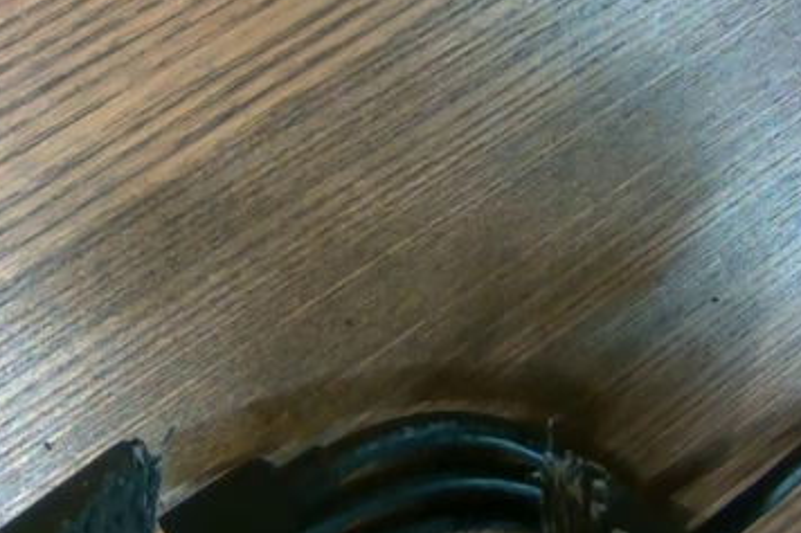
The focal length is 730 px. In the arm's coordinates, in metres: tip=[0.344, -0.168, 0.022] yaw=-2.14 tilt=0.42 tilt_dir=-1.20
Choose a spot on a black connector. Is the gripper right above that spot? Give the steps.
Black connector: at (230, 518)
Going straight down, the gripper lands at: (305, 393)
Offset right in the picture ≈ -0.013 m
Offset up in the picture ≈ -0.022 m
Picture right, in the arm's axes = (cos(yaw), sin(yaw)) = (cos(-2.14), sin(-2.14)) = (-0.539, -0.842)
Picture up, in the arm's axes = (-sin(yaw), cos(yaw)) = (0.842, -0.539)
Move = offset right · picture right + offset up · picture up = -0.013 · (-0.539, -0.842) + (-0.022) · (0.842, -0.539) = (-0.012, 0.023) m
Target = tip + move = (0.344, -0.168) + (-0.012, 0.023) = (0.332, -0.145) m
Distance to move = √((-0.012)² + 0.023²) = 0.026 m
Lined up (within 0.02 m)? 0.026 ≥ 0.02, so no
